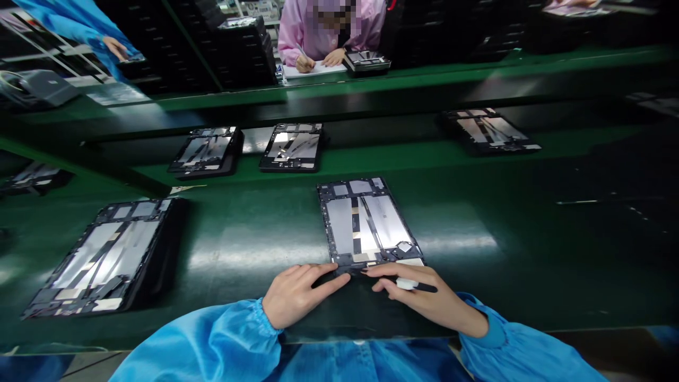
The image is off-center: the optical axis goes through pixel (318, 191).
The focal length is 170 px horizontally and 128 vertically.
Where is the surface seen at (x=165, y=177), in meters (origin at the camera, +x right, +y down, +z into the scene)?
(-0.408, -0.051, 0.452)

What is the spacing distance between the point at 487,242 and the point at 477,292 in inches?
4.59

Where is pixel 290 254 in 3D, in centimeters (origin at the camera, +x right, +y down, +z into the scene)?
(-5.3, 16.0, 32.6)

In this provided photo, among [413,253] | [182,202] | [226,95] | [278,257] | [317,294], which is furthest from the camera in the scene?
[226,95]

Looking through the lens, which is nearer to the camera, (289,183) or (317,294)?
(317,294)

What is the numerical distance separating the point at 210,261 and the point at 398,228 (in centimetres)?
37.0

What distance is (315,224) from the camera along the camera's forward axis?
36.2cm

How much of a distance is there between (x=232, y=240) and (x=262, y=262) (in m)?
0.090

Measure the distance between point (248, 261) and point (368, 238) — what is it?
233 mm

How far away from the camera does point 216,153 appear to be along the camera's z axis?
1.599 feet

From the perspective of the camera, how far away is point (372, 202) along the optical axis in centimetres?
35.0

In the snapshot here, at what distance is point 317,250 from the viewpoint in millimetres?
327

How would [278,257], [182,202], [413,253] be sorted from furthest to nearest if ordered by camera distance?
[182,202], [278,257], [413,253]

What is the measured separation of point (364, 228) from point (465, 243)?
7.47 inches

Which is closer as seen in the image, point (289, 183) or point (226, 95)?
point (289, 183)

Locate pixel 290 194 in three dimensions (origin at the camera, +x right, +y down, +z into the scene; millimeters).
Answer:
(-66, 6, 410)

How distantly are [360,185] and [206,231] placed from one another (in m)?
0.362

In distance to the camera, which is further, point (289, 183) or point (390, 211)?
point (289, 183)

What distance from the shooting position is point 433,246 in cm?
31.3

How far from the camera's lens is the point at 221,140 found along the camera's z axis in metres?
0.529

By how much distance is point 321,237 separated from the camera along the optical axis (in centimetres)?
34.4

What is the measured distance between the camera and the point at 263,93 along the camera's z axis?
777mm

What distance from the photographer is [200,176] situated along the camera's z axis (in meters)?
0.455
